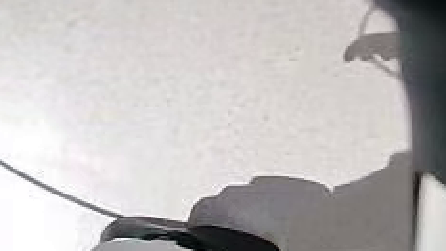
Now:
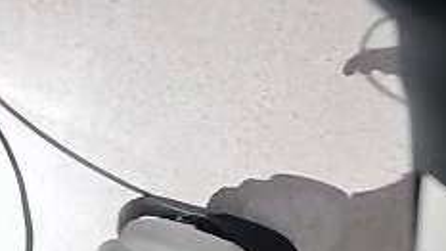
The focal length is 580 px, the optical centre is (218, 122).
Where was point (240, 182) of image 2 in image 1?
[219, 191]
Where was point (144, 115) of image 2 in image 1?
[113, 137]
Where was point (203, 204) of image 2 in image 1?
[183, 217]
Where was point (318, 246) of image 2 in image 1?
[304, 245]
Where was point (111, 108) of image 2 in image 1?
[79, 133]
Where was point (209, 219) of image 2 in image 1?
[189, 233]
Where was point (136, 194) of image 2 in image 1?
[109, 217]
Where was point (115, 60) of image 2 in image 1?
[78, 85]
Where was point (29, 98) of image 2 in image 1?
out of view
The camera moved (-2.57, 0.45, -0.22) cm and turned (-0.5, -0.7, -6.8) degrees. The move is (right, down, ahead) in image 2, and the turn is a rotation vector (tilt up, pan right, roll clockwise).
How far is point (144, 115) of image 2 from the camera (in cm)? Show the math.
In image 1: (113, 137)
Lens distortion: small
Without the rotation = (113, 137) rotated by (0.5, 0.7, 6.8) degrees = (120, 120)
Disparity in x = 120 - 144 = -24 px
Pixels from centre = 120 - 218 = -98 px
Depth = (focal length * move right - pixels from centre * move ahead) / disparity = (580 * (-2.57) - (-98) * (-0.22)) / (-24) = (-1490.6 - 21.56) / (-24) = -1512.16 / (-24) = 63.0 cm
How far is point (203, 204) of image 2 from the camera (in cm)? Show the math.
In image 1: (183, 217)
Lens distortion: small
Without the rotation = (183, 217) rotated by (0.5, 0.7, 6.8) degrees = (179, 207)
Disparity in x = 179 - 203 = -24 px
Pixels from centre = 179 - 218 = -39 px
Depth = (focal length * move right - pixels from centre * move ahead) / disparity = (580 * (-2.57) - (-39) * (-0.22)) / (-24) = (-1490.6 - 8.58) / (-24) = -1499.18 / (-24) = 62.5 cm
